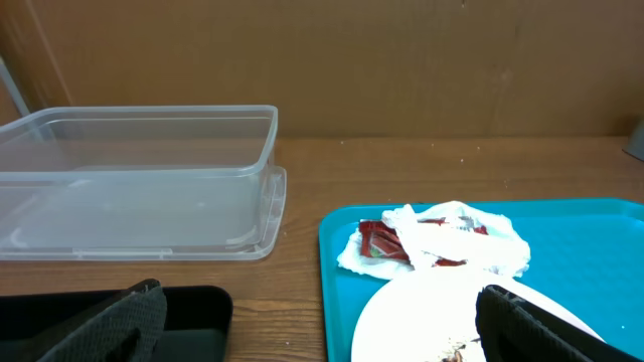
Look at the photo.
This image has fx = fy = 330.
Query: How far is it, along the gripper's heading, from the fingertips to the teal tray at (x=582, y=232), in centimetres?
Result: About 24.0 cm along the axis.
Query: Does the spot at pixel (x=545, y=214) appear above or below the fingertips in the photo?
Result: The spot at pixel (x=545, y=214) appears above the fingertips in the photo.
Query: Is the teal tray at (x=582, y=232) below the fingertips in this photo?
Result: No.
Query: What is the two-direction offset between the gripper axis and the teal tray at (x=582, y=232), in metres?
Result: Move the gripper 0.300 m to the right and 0.145 m down.
